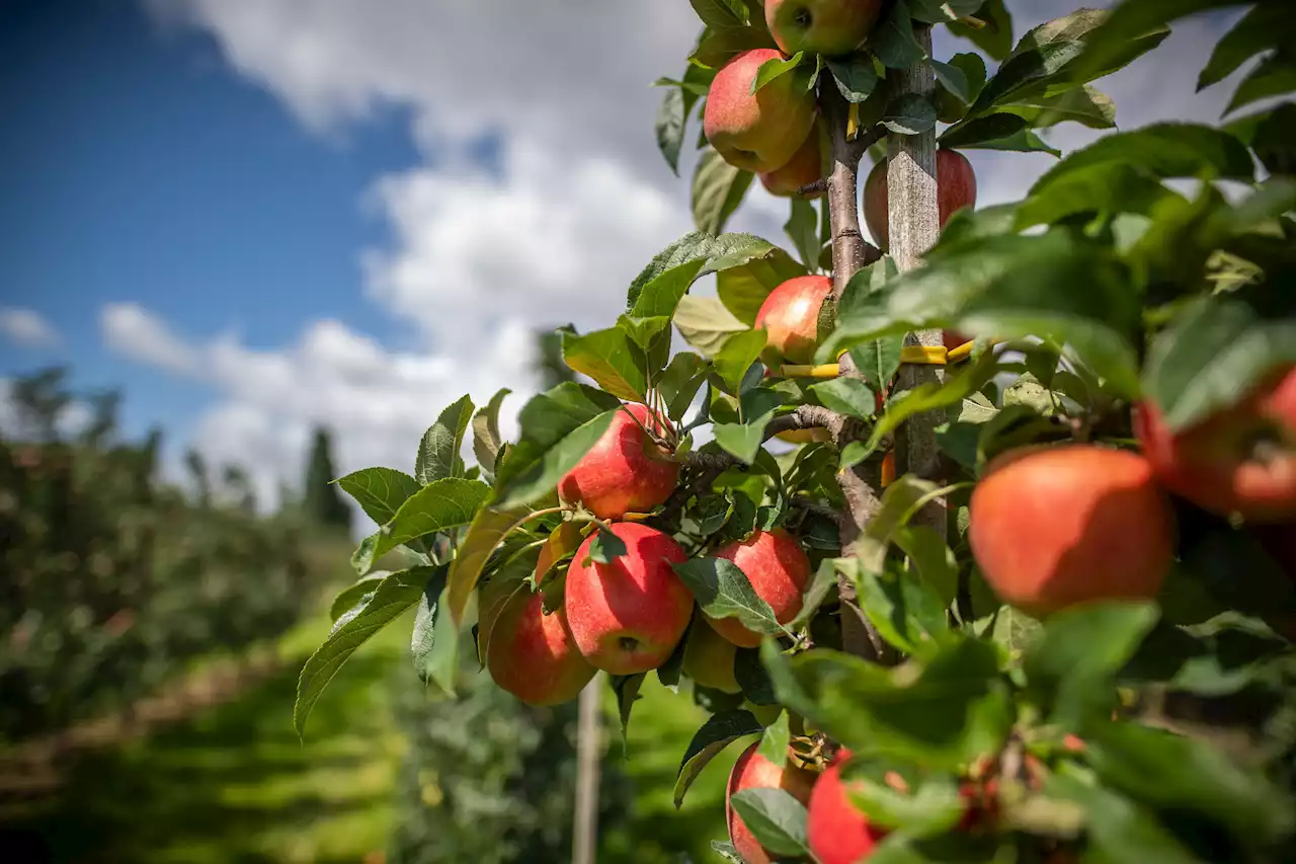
<question>Give the 3D distance separating the green leaf located at x=1013, y=301 and the wooden support post located at x=906, y=254.
A) 18.7 centimetres
B) 9.8 centimetres
C) 35.5 centimetres</question>
<answer>A</answer>
<question>Give the 3D distance separating the cluster of apples located at x=629, y=583 and the small apple located at x=1069, y=527.
A) 32.4 centimetres
B) 15.9 centimetres
C) 46.4 centimetres
D) 22.7 centimetres</question>
<answer>D</answer>
<question>Give the 3D distance separating the point at x=953, y=285 and the leaf with serrated edge located at x=355, y=637.
A) 25.2 centimetres
B) 35.8 centimetres
C) 17.8 centimetres</question>
<answer>B</answer>
<question>Give the 3D distance separating the point at x=1241, y=126 and the point at x=1033, y=534.
A) 8.3 centimetres
B) 16.8 centimetres
C) 34.1 centimetres
D) 68.9 centimetres</question>
<answer>B</answer>
<question>Would you say the leaf with serrated edge located at x=355, y=637 sits under 30 centimetres away from the camera?
A) Yes
B) No</question>
<answer>B</answer>
